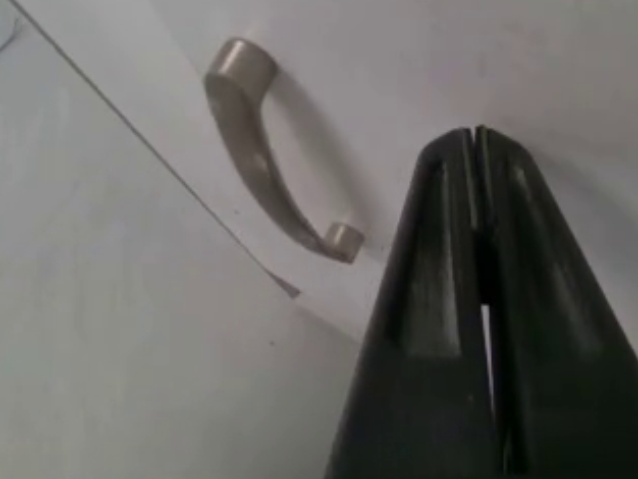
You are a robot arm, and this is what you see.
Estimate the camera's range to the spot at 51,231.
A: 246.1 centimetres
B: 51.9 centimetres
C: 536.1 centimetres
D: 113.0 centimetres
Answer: D
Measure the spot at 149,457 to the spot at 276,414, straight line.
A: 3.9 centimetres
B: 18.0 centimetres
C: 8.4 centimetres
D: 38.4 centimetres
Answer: B
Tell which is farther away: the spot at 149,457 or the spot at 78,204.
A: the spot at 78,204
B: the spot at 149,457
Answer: A
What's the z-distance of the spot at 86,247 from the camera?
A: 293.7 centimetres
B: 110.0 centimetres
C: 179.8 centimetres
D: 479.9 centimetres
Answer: B
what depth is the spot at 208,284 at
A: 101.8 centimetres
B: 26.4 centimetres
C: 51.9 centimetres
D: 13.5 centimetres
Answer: A
